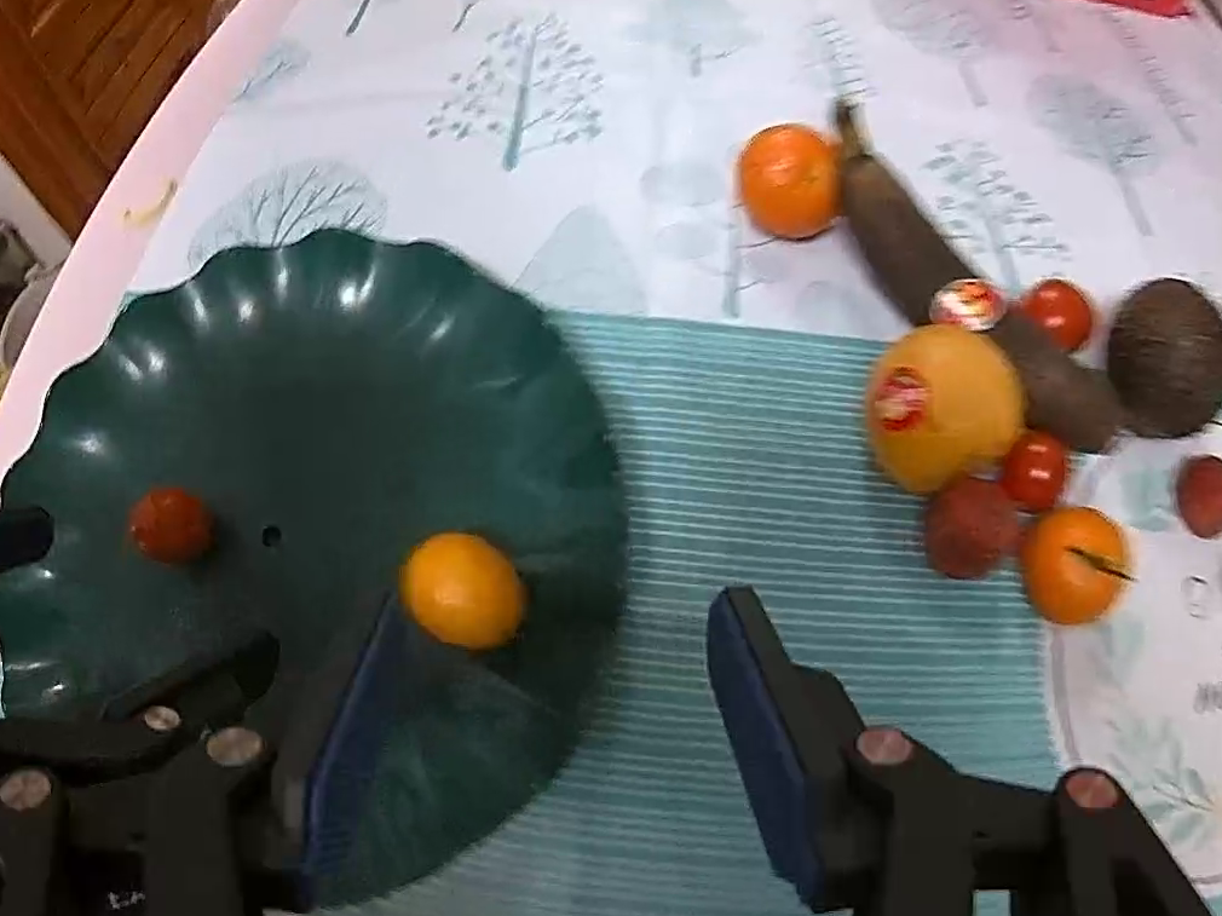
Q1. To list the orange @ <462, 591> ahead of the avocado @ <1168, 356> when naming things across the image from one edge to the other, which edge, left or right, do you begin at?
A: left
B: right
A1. A

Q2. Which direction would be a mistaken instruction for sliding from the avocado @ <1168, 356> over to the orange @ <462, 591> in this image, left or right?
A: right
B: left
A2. A

